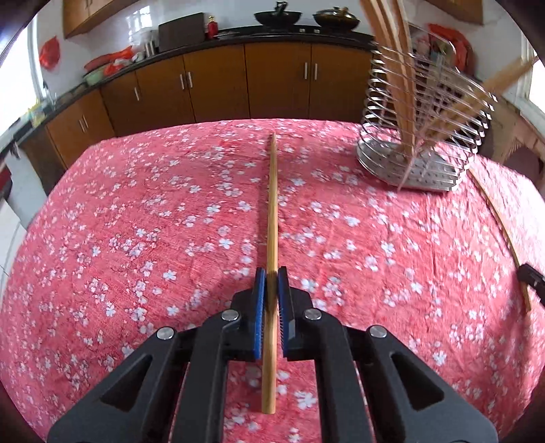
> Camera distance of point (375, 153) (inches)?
Looks like 7.9 inches.
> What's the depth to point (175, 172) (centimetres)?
Maybe 20.4 centimetres.
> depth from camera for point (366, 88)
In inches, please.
I'd say 39.6 inches.
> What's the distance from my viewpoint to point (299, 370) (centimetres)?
The camera is 9.2 centimetres from point (299, 370).
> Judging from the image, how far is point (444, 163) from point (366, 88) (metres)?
Best guess: 1.160 metres.
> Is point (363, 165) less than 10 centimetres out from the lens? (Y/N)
N
